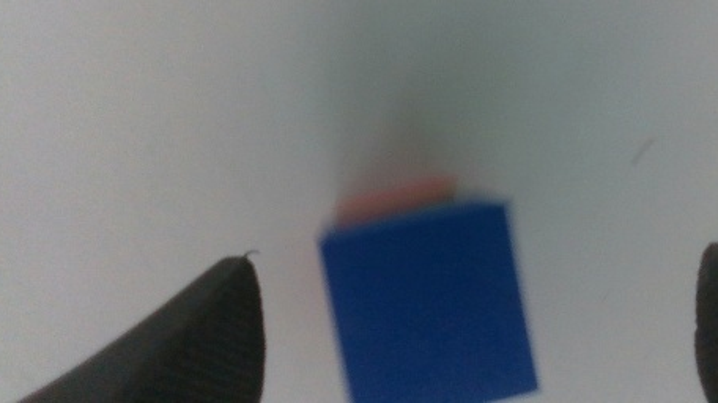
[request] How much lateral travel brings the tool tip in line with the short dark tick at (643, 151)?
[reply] right by 8.7 centimetres
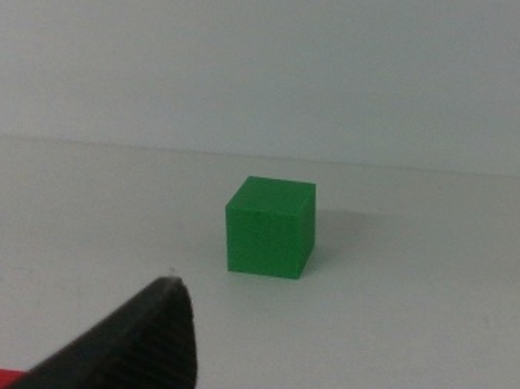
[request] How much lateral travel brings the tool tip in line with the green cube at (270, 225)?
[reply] left by 7.3 centimetres
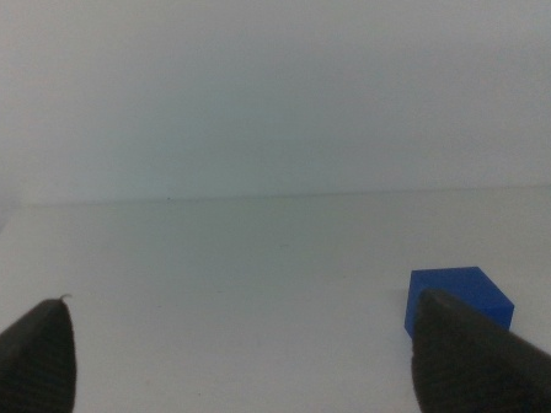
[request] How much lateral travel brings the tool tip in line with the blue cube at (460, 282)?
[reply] right by 16.2 centimetres
